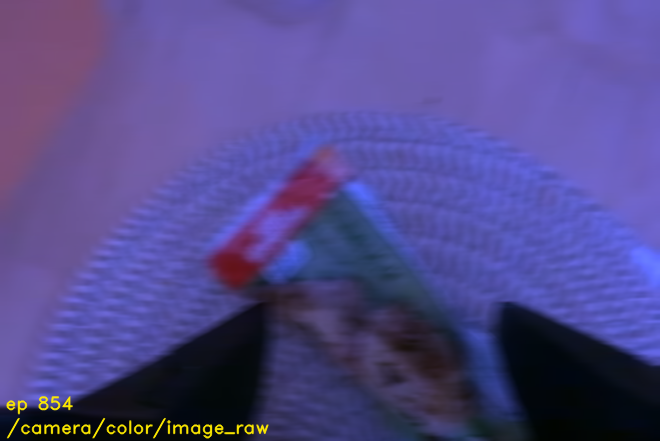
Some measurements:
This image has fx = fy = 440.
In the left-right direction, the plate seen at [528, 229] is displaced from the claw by 0.050 metres to the right.
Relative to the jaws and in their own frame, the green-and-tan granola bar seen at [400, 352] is 0.008 metres to the right, 0.007 metres down and 0.003 metres back.
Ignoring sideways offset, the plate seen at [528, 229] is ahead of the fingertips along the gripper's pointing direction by 0.030 metres.
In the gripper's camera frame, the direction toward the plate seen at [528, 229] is up.
